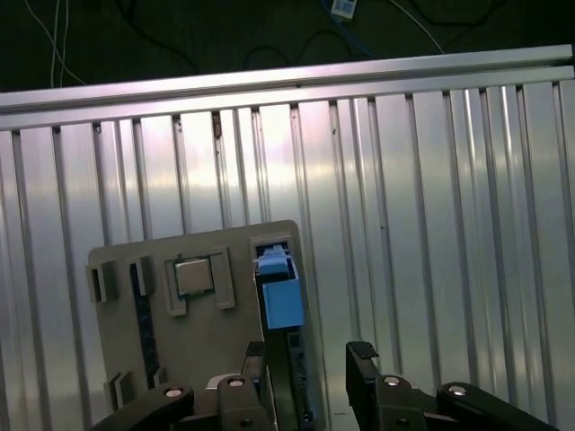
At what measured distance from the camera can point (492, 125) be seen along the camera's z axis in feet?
1.220

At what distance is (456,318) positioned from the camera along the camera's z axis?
14.56 inches

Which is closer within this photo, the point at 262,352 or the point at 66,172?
the point at 262,352

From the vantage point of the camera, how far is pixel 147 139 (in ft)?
1.171

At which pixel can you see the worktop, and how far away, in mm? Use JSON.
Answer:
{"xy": [431, 225], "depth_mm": 369}

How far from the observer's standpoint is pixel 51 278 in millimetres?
353

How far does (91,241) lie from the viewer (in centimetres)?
35.5

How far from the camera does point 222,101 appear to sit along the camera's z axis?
1.177ft

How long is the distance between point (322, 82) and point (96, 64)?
3.648 feet

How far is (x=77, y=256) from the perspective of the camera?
1.164ft

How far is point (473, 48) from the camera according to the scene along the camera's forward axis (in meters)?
1.229

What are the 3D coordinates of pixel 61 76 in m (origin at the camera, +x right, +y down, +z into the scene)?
(-0.746, -0.476, 1.174)

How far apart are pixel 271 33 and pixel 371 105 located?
0.969 metres

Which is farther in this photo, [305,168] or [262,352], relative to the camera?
[305,168]

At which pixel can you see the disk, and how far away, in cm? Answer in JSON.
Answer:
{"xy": [283, 301], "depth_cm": 20.1}

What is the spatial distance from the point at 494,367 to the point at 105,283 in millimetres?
401

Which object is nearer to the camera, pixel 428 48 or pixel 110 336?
pixel 110 336

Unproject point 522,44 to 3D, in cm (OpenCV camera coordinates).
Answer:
(83.3, -61.6, 123.9)

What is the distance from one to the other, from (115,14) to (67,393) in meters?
1.234

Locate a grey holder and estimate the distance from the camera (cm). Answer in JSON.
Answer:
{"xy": [199, 335], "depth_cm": 35.1}
